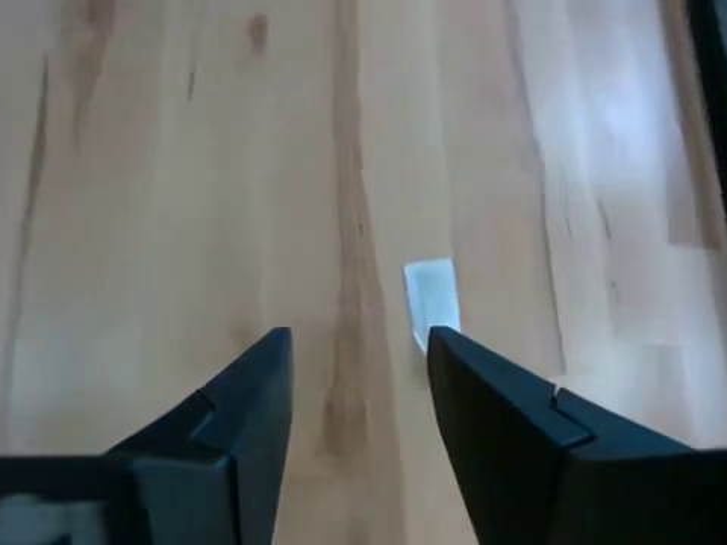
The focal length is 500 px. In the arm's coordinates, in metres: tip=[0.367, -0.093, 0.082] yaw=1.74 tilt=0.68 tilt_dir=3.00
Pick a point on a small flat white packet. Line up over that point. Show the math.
Small flat white packet: at (432, 303)
Going straight down, the gripper lands at: (296, 382)
Gap right in the picture ≈ 0.061 m
Gap up in the picture ≈ 0.035 m
Picture right, in the arm's axes = (cos(yaw), sin(yaw)) = (cos(1.74), sin(1.74)) = (-0.168, 0.986)
Picture up, in the arm's axes = (-sin(yaw), cos(yaw)) = (-0.986, -0.168)
Move = gap right × picture right + gap up × picture up = 0.061 × (-0.168, 0.986) + 0.035 × (-0.986, -0.168) = (-0.045, 0.054) m
Goal = tip + move = (0.367, -0.093) + (-0.045, 0.054) = (0.322, -0.039) m
Length of the move = √((-0.045)² + 0.054²) = 0.070 m
Lined up before the move (within 0.02 m)? 0.070 ≥ 0.02, so no
